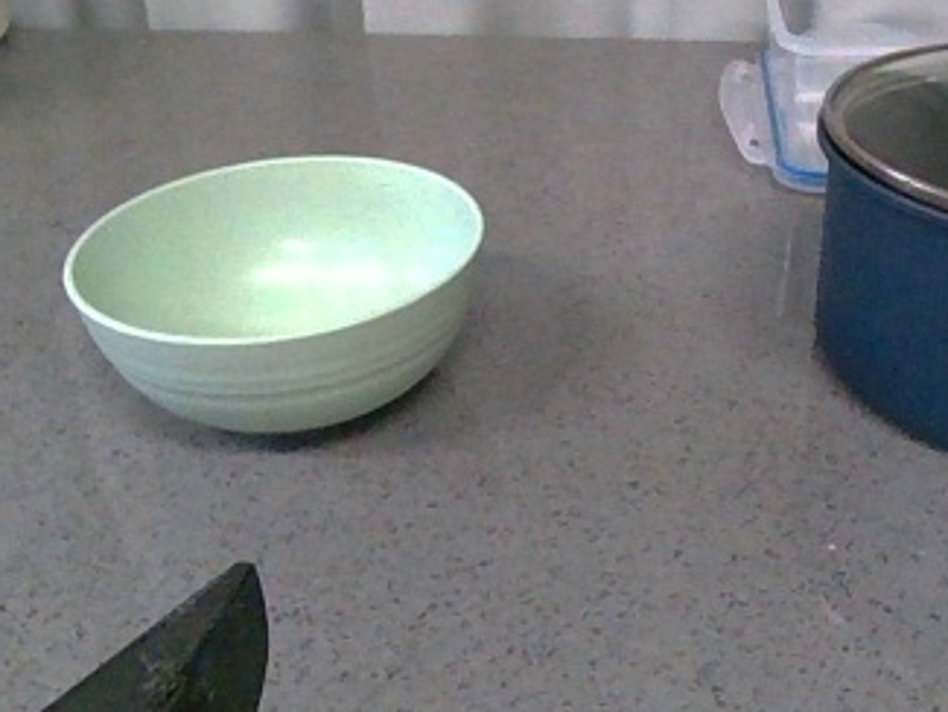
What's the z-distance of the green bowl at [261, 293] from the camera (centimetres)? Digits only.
43.5
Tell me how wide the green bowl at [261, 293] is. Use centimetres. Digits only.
12.2
